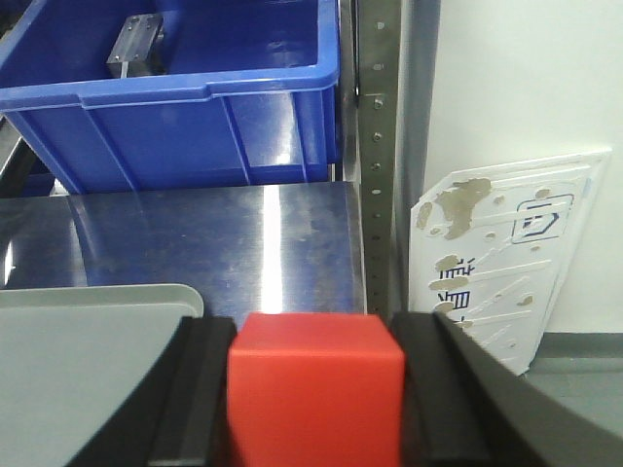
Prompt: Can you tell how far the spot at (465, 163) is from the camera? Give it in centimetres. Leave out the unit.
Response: 79.0

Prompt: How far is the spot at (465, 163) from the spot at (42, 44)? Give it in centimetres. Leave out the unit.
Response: 61.2

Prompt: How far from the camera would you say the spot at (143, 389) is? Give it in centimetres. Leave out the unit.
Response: 8.6

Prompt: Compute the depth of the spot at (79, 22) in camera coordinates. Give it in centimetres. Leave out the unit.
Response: 63.5

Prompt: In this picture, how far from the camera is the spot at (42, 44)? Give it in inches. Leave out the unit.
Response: 21.6

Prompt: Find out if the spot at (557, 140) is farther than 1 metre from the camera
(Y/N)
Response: N

